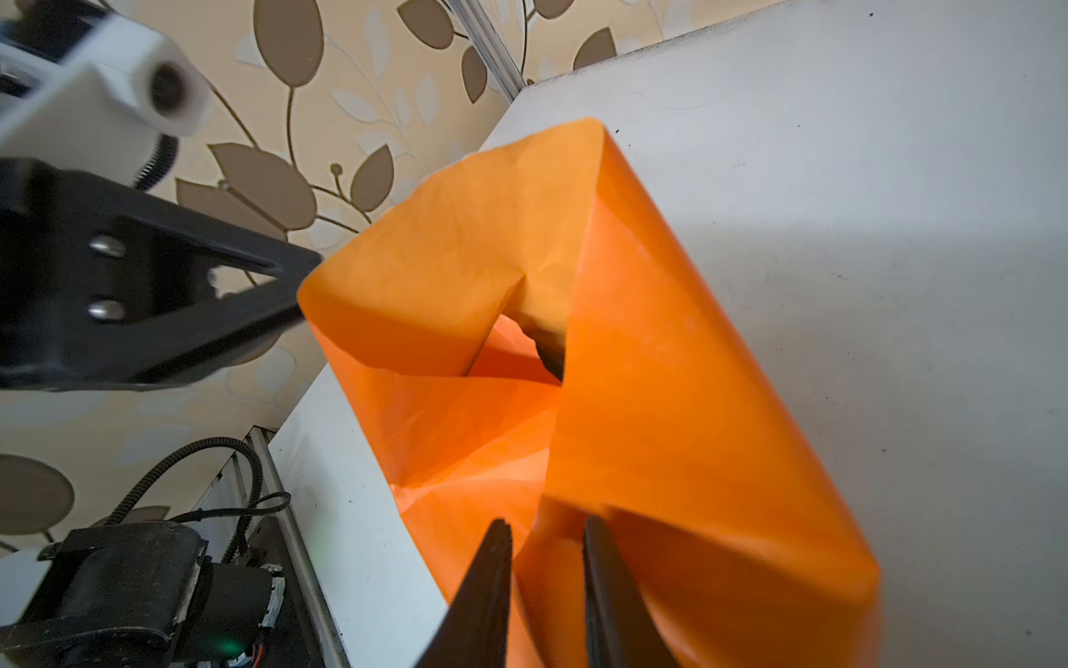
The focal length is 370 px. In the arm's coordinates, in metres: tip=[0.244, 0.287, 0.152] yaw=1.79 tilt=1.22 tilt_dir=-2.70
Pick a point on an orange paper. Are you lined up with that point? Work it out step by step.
Orange paper: at (528, 246)
Spot straight below the gripper: (542, 538)
Error right in the picture ~ 0.005 m, after correcting for the viewing angle (in raw pixels, the point is left of the landing spot)
Error up in the picture ~ 0.086 m
Picture right, in the arm's axes = (cos(yaw), sin(yaw)) = (cos(1.79), sin(1.79)) = (-0.217, 0.976)
Picture up, in the arm's axes = (-sin(yaw), cos(yaw)) = (-0.976, -0.217)
Move = error right * picture right + error up * picture up = 0.005 * (-0.217, 0.976) + 0.086 * (-0.976, -0.217) = (-0.085, -0.014) m
New position = tip + move = (0.244, 0.287) + (-0.085, -0.014) = (0.159, 0.273) m
Length of the move = sqrt((-0.085)**2 + (-0.014)**2) = 0.086 m
Lined up (within 0.02 m)? 0.086 >= 0.02, so no
